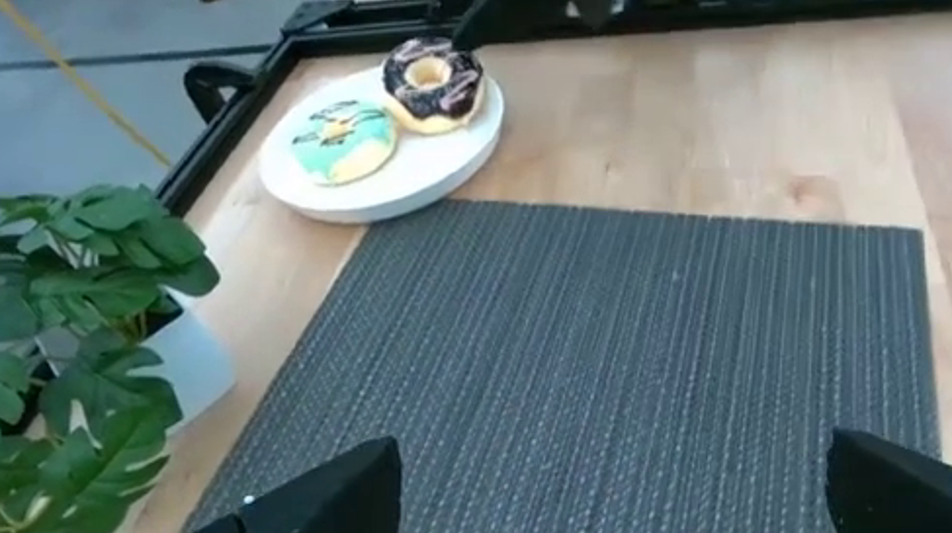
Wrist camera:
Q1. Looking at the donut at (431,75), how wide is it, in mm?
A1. approx. 81 mm

